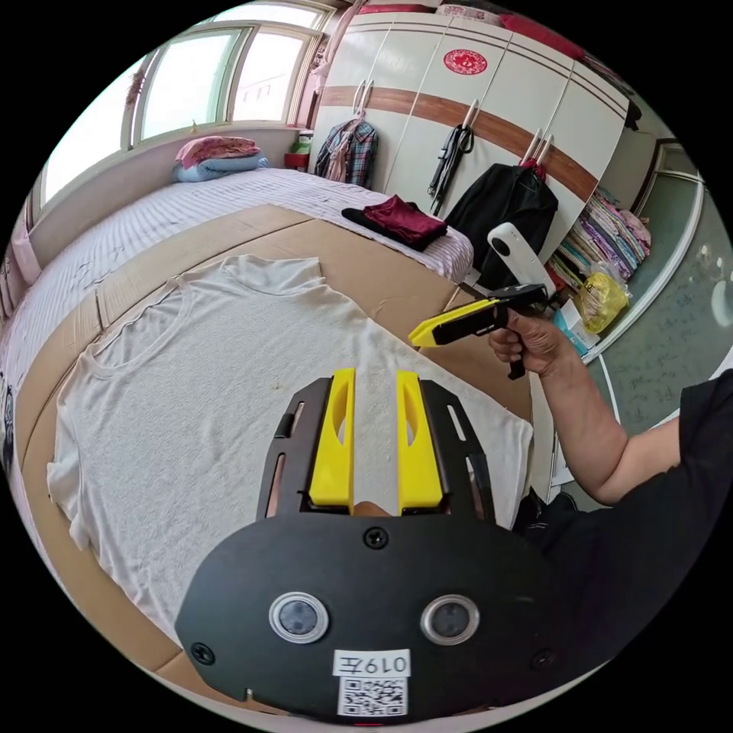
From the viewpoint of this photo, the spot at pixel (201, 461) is 0.186 meters away.
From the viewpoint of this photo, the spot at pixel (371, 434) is 0.256 meters away.
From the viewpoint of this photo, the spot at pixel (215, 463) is 0.190 meters away.
